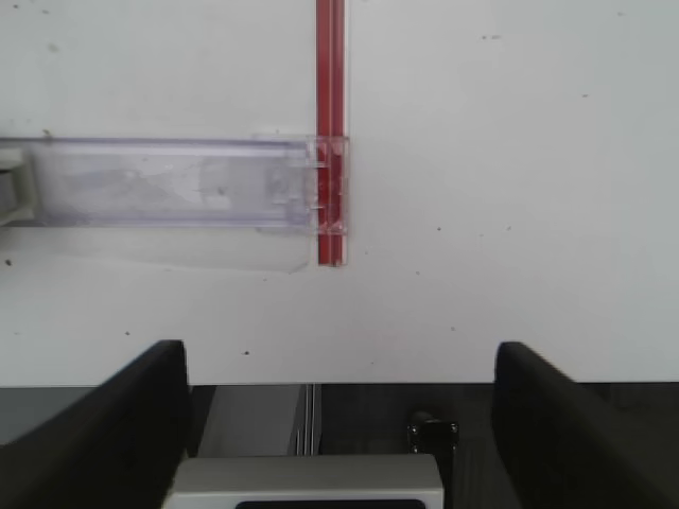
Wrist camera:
what depth is the point at (x=265, y=339) at
approximately 0.223 m
Distance from the point at (x=265, y=339) to the point at (x=355, y=67)?
approximately 0.118 m
Estimate the camera's range to the point at (x=335, y=143).
approximately 0.198 m
